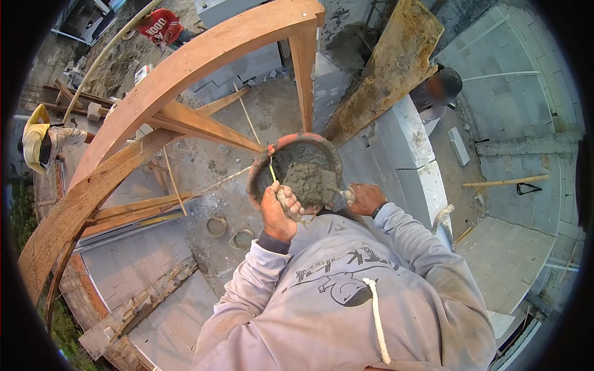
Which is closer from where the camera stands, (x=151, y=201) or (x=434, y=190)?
(x=434, y=190)

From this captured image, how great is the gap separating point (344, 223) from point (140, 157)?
57.2 centimetres

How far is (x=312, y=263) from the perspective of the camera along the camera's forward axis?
0.342 metres

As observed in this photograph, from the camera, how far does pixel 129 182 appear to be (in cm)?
154.9

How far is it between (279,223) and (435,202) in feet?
1.908

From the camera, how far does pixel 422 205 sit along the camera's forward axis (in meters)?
0.609

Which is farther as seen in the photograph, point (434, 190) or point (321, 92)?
point (321, 92)

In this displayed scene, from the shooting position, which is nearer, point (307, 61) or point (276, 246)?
point (276, 246)

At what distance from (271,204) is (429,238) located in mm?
331

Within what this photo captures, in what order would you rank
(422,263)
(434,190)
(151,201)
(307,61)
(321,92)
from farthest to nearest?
(151,201) > (321,92) > (434,190) > (307,61) > (422,263)

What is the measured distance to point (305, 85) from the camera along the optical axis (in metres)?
0.603

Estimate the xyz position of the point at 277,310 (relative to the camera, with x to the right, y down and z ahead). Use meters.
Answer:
(-0.028, 0.164, 0.211)

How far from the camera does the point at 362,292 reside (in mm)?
207

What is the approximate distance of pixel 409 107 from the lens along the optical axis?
0.557m

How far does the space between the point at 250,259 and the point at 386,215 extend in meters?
0.313

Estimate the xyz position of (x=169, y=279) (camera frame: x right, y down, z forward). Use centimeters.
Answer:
(-159.3, 116.1, 172.3)

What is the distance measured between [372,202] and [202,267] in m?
2.744

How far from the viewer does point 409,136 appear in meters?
0.566

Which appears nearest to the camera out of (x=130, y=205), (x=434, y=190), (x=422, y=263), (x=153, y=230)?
(x=422, y=263)

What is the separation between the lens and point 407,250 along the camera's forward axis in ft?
1.145

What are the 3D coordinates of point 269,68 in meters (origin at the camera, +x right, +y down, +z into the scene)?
(-0.375, -1.453, 2.057)

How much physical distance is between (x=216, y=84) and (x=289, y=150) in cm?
180.6

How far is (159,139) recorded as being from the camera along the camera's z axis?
1.348 ft
